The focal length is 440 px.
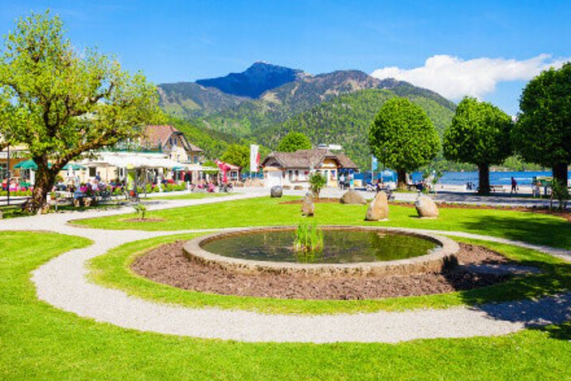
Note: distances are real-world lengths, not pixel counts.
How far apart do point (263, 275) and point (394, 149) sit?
42353 millimetres

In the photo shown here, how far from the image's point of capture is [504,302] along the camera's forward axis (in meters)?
7.71

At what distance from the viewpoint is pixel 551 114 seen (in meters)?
33.0

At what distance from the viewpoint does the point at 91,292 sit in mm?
8791

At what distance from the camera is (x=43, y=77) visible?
20837 mm

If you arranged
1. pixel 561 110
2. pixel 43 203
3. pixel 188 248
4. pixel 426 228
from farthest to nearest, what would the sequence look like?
1. pixel 561 110
2. pixel 43 203
3. pixel 426 228
4. pixel 188 248

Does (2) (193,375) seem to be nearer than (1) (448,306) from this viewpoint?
Yes

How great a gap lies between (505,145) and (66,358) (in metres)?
44.0

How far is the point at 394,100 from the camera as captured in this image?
50798 mm

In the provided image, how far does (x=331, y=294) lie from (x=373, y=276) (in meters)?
1.45

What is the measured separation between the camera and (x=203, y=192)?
48158mm

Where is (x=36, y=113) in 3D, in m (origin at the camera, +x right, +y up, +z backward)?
(-12.10, 3.76, -21.34)

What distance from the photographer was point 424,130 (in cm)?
4996

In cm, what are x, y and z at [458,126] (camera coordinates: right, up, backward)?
(1763, 655, -4406)

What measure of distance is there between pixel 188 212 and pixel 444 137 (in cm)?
3158

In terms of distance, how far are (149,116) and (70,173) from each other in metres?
38.2

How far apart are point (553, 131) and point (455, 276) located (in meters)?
29.2

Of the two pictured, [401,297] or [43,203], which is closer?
[401,297]

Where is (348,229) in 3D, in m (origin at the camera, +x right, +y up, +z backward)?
(2.40, -1.49, -16.60)

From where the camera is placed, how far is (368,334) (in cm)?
632

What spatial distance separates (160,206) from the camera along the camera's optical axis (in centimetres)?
2931

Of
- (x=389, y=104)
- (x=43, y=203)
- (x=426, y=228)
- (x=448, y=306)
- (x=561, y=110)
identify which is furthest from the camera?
(x=389, y=104)

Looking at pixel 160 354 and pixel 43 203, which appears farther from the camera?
pixel 43 203
